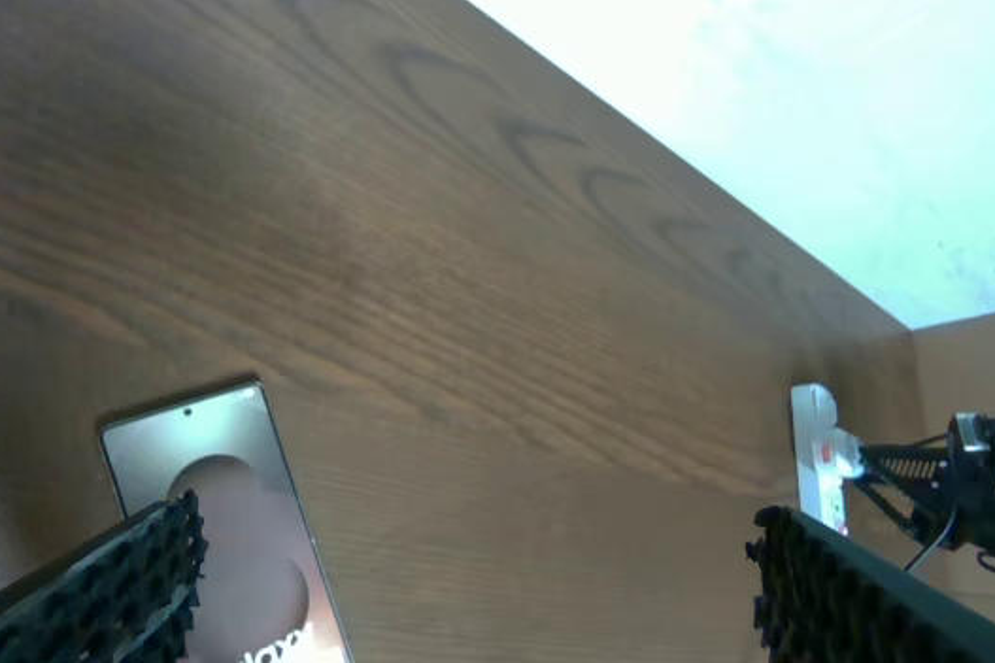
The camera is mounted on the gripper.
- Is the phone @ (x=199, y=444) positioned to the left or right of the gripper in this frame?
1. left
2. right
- 1
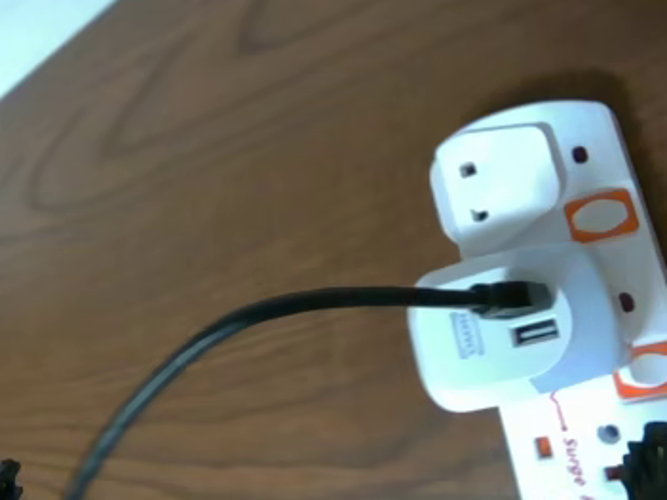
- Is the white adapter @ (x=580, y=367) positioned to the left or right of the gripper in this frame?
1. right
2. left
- 1
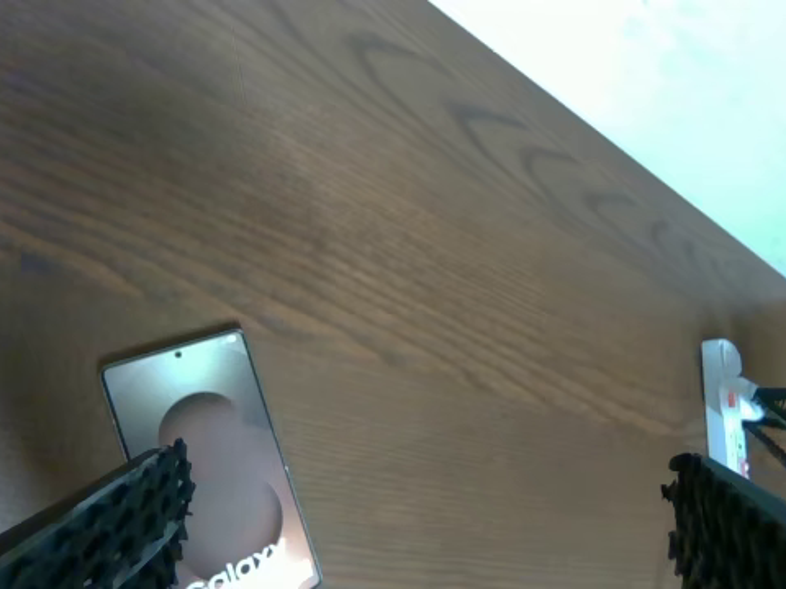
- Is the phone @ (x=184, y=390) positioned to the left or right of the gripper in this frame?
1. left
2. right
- 1
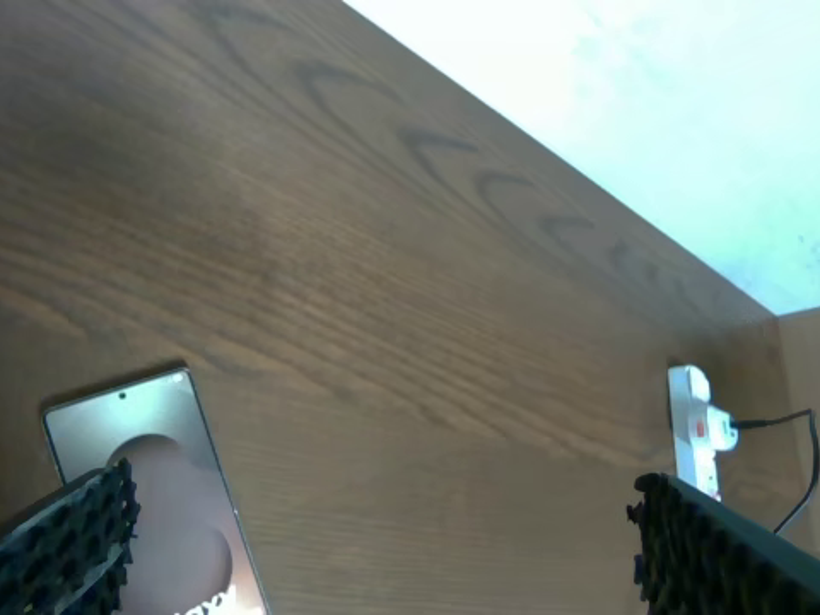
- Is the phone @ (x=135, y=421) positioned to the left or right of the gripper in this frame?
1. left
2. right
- 1
